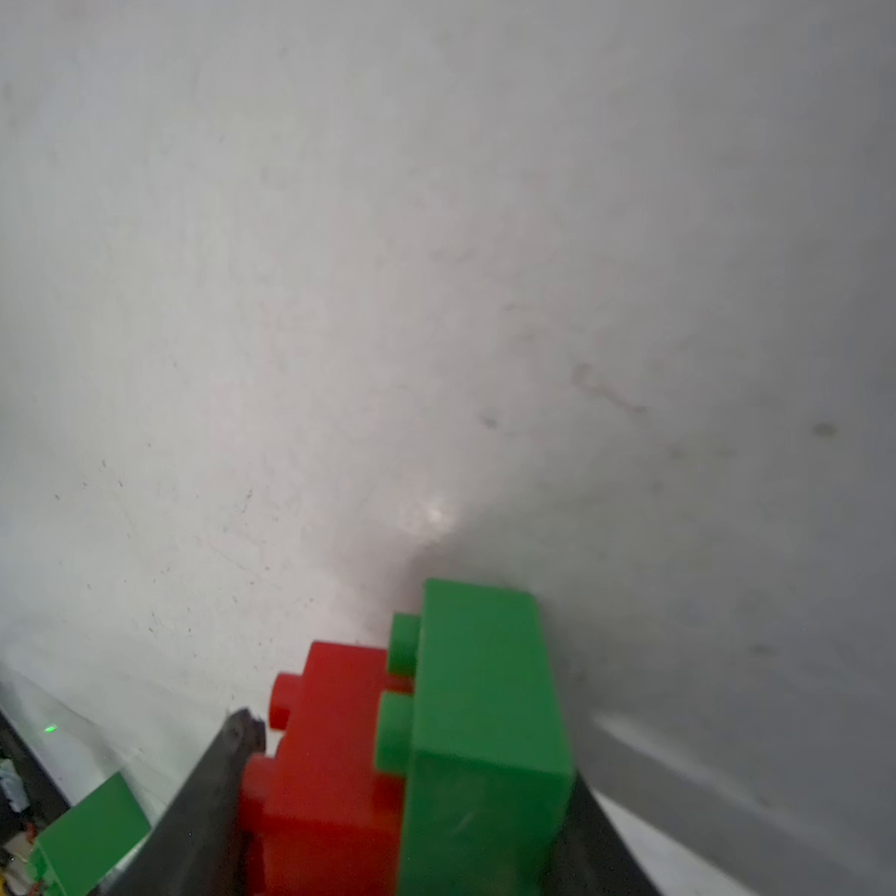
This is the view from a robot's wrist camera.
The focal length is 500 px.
> A lid slides in horizontally and hides the attached green cube seen at (484, 738) only after hiding the red brick seen at (329, 775). From which side of the image does it enter: right or left? Return JSON.
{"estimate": "left"}
> Would pushing the red brick seen at (329, 775) to the left, as seen from the camera, move it toward the attached green cube seen at (484, 738)? Return JSON.
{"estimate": "no"}
